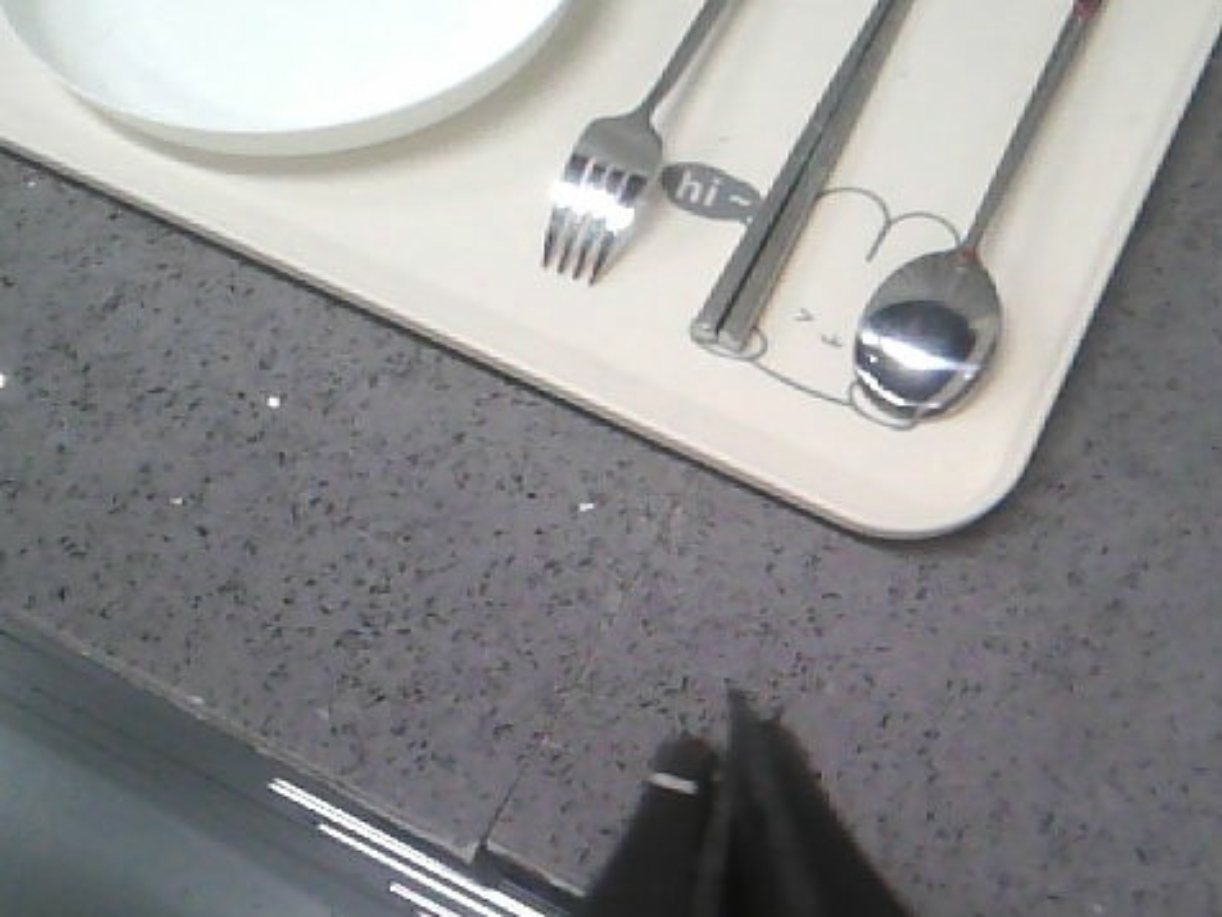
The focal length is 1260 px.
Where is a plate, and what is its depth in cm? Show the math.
Position in the image: (224, 24)
Endpoints: (11, 25), (553, 25)
Size in pixels = 553 - 11 = 542 px
Actual size ~ 16.2 cm
Distance = focal length * actual size / size in pixels = 1260 * 16.2 / 542 = 37.7 cm
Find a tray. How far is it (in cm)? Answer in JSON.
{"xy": [419, 229], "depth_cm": 35.8}
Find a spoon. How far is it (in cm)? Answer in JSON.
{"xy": [928, 332], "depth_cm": 33.5}
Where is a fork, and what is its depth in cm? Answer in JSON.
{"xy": [612, 165], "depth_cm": 35.6}
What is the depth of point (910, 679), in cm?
30.1
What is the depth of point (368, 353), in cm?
34.0
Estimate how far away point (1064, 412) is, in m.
0.336
